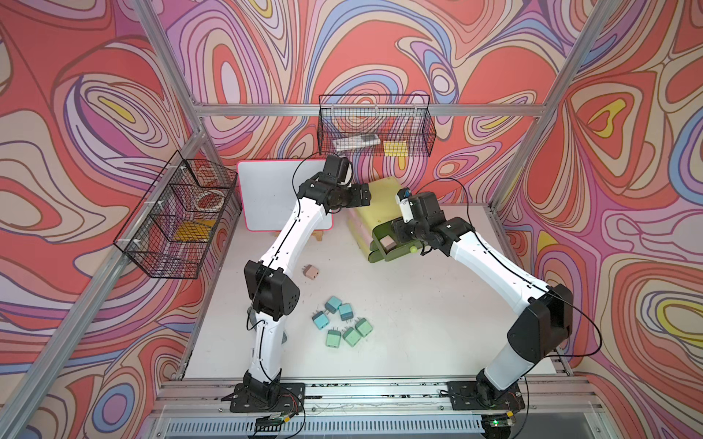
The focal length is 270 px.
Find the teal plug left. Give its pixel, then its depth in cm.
(319, 318), 87.4 cm
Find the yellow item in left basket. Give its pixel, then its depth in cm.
(186, 231), 72.8 cm
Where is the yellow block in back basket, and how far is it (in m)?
(391, 146), 0.923 m
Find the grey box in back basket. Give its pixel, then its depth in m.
(364, 139), 0.898 m
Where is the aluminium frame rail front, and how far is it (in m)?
(209, 396), 0.761 m
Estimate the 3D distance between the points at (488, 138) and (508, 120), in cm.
8.3
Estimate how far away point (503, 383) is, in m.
0.614
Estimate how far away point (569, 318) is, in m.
0.469
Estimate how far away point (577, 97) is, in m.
0.811
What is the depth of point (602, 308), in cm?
71.6
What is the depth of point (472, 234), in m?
0.569
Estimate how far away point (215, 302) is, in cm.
95.3
